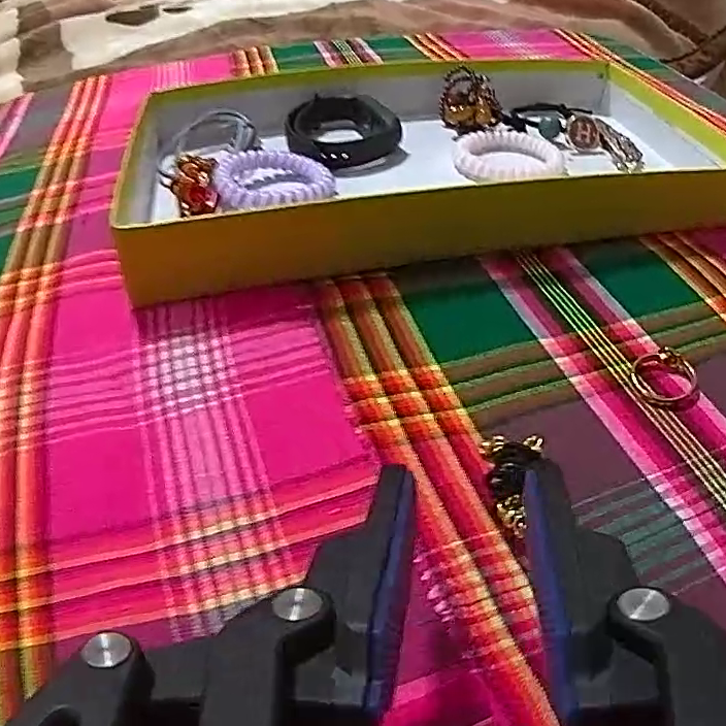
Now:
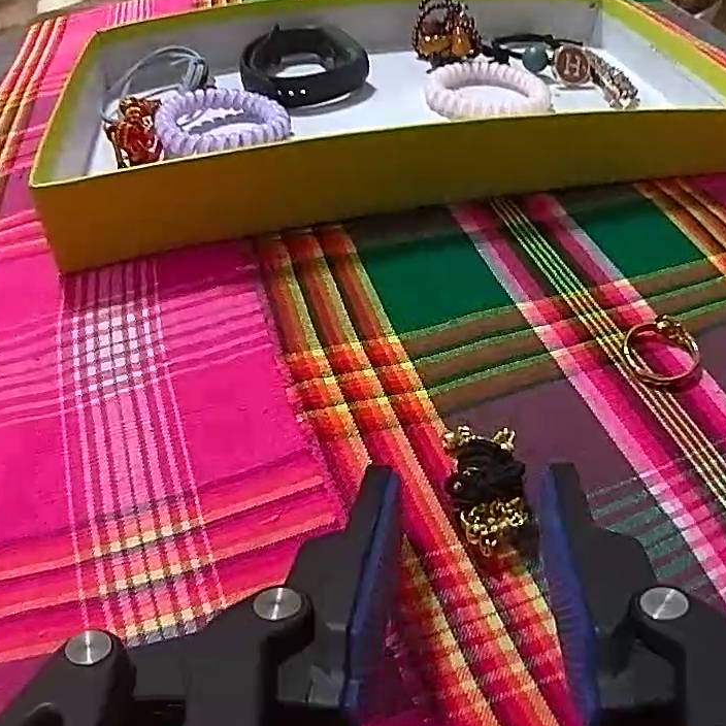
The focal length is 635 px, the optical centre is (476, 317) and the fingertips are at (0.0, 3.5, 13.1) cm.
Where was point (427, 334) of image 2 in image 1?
[464, 363]
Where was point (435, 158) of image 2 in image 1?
[464, 215]
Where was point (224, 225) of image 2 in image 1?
[282, 269]
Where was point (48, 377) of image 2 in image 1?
[128, 394]
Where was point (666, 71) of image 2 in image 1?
[668, 136]
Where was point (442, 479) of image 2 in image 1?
[480, 477]
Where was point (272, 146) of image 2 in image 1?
[321, 203]
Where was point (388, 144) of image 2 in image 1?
[422, 203]
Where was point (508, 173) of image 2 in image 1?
[529, 228]
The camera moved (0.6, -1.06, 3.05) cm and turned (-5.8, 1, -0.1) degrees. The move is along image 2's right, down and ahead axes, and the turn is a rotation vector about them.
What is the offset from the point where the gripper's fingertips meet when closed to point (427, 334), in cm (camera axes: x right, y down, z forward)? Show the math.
Match in image 1: (464, 363)
Lens distortion: small
Corrected for the turn = (464, 363) rotated by (5.8, -1, 0.1) degrees = (453, 299)
Parallax in y = 299 − 334 = -35 px
Pixels from centre = 299 − 317 = -18 px
Depth = (focal length × move down − pixels from centre × move ahead) ÷ parallax = (635 × (-1.06) − (-18) × 3.05) ÷ (-35) = (-673.1 − (-54.9)) ÷ (-35) = -618.2 ÷ (-35) = 17.7 cm
Right of the camera = (x − centre x) × depth ÷ focal length = (427 − 476) × 17.7 ÷ 635 = -1.4 cm
Down from the camera = (y − centre y) × depth ÷ focal length = (334 − 317) × 17.7 ÷ 635 = 0.5 cm
Offset = (right, down, depth) − fingertips = (-1.4, 0.5, 17.7) − (0.0, 3.5, 13.1) = (-1.4, -3.0, 4.6) cm
Between the fingers? no
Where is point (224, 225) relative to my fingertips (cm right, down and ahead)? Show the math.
Match in image 1: (282, 269)
Lens distortion: too large to triangulate
Depth ≈ 18.7 cm
Right of the camera ≈ -7.9 cm
Down from the camera ≈ -2.9 cm
Offset = (right, down, depth) − fingertips = (-7.9, -2.9, 18.7) − (0.0, 3.5, 13.1) = (-7.9, -6.4, 5.6) cm
Between the fingers? no
